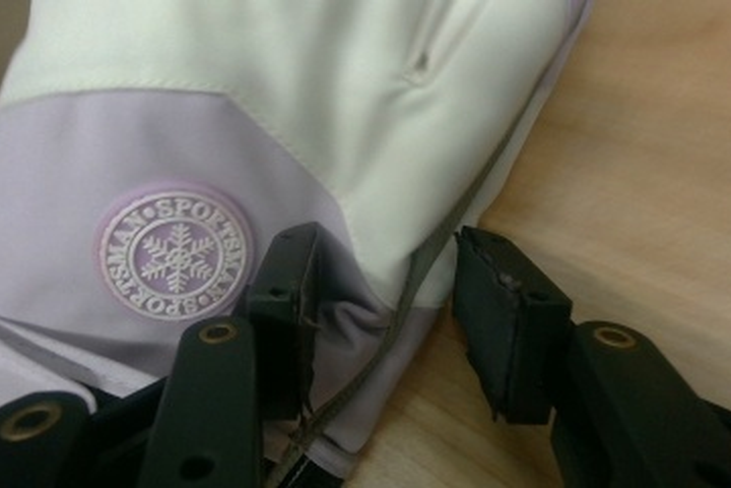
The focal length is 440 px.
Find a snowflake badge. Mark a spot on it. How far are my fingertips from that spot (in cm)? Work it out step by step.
Where the fingertips would meet: at (379, 277), depth ~ 11.2 cm
Snowflake badge: at (177, 251), depth ~ 9.3 cm
Ahead = object depth - fingertip depth = 9.3 - 11.2 = -1.9 cm
Right of the fingertips ~ -4.4 cm
Down from the fingertips ~ -0.7 cm
Distance = sqrt(ahead**2 + right**2 + down**2) = sqrt((-1.9)**2 + (-4.4)**2 + (-0.7)**2) = 4.8 cm
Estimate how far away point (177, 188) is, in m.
0.09
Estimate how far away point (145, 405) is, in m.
0.07
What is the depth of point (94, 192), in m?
0.09
